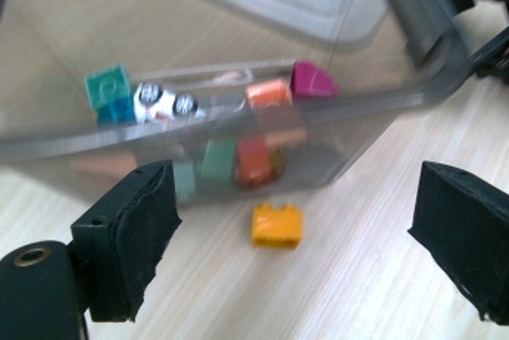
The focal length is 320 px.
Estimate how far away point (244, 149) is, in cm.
16.0
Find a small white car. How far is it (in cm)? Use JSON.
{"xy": [165, 100], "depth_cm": 22.3}
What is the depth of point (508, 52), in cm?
23.1
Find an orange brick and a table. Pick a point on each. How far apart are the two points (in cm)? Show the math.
Orange brick: at (277, 224), depth ≈ 20.4 cm
Table: at (368, 281), depth ≈ 21.9 cm
Gap in the image plane ≈ 7.6 cm
Depth gap = 21.9 - 20.4 = 1.5 cm
Distance = sqrt(gap in the image plane^2 + depth gap^2) = sqrt(7.6^2 + 1.5^2) = 7.7 cm
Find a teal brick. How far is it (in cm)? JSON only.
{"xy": [108, 84], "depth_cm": 25.3}
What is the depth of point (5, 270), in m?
0.060
